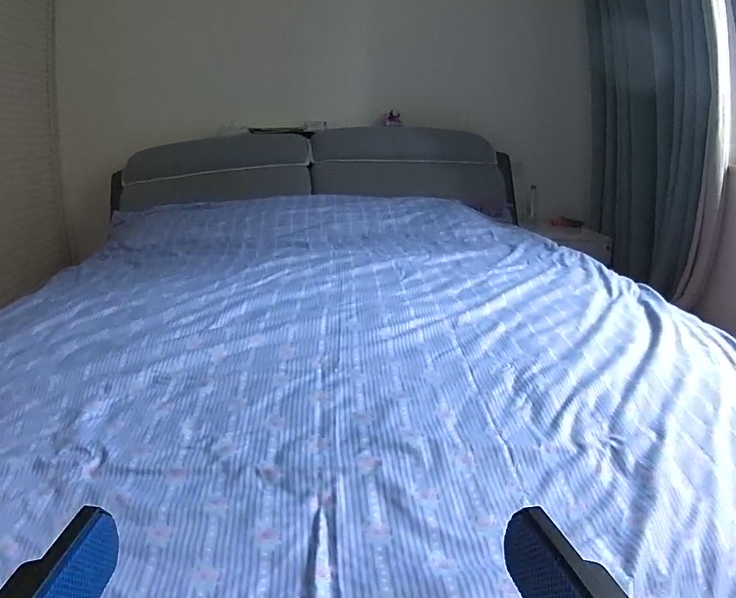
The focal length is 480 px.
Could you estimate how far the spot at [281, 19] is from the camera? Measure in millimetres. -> 2167 mm
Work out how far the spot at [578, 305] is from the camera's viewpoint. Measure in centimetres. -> 93.8 cm
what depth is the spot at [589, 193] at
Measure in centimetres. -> 258.1 cm
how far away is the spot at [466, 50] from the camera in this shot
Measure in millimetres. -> 2312 mm
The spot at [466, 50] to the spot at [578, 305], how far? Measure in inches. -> 76.0 in
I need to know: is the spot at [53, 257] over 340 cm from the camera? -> No
